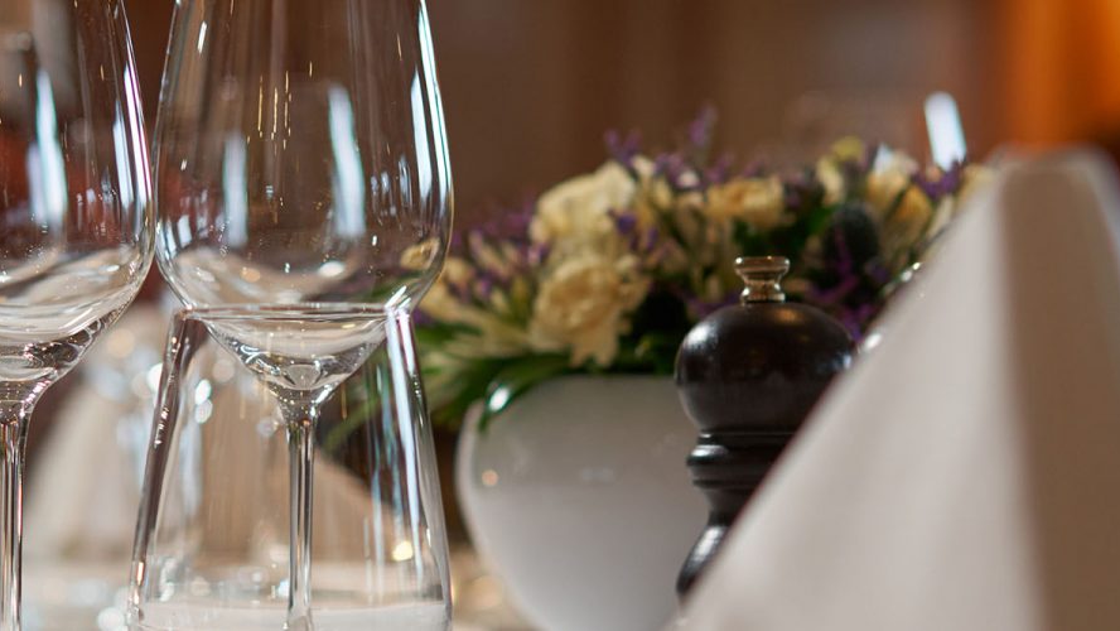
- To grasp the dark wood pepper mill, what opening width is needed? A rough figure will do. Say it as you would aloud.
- five centimetres
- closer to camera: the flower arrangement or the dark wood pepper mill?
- the dark wood pepper mill
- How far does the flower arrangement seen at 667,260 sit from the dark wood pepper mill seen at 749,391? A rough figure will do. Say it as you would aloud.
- eighteen centimetres
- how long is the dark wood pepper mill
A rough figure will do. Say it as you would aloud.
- twelve centimetres
